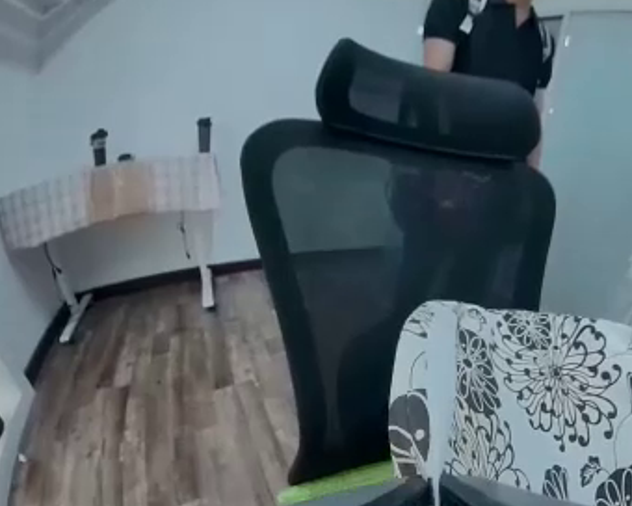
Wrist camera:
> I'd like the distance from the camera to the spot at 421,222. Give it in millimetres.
Close to 394 millimetres.
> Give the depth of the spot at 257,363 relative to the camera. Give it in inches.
Its depth is about 52.5 inches.
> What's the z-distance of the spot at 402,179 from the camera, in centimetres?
39.8 centimetres.
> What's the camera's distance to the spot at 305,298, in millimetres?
Looks like 367 millimetres.
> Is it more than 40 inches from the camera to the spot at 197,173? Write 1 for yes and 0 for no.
1
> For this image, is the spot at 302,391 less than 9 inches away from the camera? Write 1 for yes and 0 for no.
0
